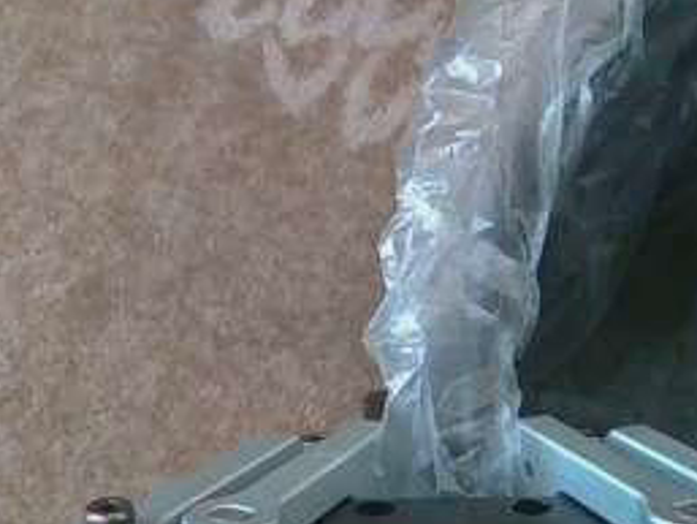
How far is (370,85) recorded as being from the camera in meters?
0.538

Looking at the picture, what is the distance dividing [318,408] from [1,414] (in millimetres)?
132

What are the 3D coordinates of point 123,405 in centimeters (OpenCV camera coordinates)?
(-9.5, 6.0, 46.1)

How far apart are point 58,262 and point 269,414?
4.60 inches

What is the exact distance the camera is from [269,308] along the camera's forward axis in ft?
1.592

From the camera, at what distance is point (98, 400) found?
0.460 m

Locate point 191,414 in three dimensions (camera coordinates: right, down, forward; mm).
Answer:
(-66, 63, 463)

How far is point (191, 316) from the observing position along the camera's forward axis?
0.480 m

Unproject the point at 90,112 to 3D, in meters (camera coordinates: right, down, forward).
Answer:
(-0.124, -0.072, 0.514)

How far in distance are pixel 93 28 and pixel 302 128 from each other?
0.118 meters

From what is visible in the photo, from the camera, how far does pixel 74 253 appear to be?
1.590 feet

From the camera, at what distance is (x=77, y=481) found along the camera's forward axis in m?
0.446

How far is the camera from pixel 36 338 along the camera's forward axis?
1.535 feet

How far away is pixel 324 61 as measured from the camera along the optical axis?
0.540 metres

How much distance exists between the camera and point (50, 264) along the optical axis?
0.482m

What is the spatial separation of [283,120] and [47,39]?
12.5cm
